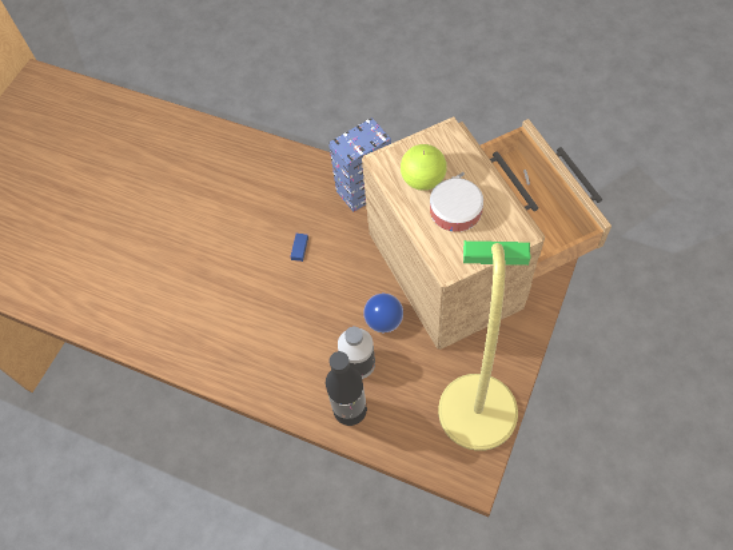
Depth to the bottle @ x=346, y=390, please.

124 cm

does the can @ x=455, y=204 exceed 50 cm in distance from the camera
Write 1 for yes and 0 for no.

1

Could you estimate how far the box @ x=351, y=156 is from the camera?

144 cm

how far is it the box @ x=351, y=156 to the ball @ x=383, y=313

29 cm

